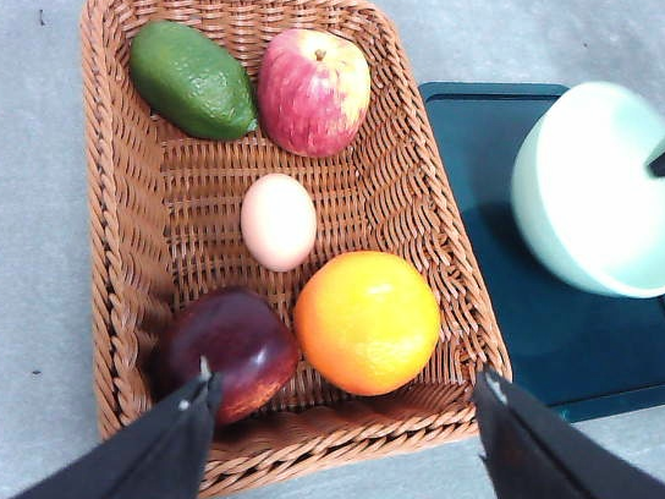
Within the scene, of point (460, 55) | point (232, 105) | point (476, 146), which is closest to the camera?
point (232, 105)

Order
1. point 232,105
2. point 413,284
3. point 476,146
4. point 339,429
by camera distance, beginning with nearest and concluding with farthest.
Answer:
1. point 339,429
2. point 413,284
3. point 232,105
4. point 476,146

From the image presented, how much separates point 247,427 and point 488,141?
0.943ft

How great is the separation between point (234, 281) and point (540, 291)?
213 millimetres

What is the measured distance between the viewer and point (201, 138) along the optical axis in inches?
14.43

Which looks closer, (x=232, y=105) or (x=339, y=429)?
(x=339, y=429)

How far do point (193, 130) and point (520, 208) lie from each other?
0.691ft

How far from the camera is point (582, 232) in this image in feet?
1.286

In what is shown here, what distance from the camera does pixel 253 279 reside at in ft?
1.096

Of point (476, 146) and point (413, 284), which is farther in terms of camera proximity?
point (476, 146)

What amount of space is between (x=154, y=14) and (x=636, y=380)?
0.395m

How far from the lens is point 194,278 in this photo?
1.076 ft

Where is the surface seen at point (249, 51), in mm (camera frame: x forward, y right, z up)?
(382, -56, 134)

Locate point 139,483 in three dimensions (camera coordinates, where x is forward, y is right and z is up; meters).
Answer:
(0.088, -0.030, -0.037)

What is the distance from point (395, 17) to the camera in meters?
0.481

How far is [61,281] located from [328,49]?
0.204 meters

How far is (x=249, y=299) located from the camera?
267 millimetres

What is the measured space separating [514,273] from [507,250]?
1.8 centimetres

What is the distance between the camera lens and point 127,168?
309 millimetres

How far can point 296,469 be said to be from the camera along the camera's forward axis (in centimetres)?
24.0

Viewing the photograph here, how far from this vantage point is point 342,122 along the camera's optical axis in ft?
1.110

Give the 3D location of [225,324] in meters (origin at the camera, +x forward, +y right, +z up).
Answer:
(0.255, -0.049, -0.034)

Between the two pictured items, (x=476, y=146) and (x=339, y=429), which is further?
(x=476, y=146)
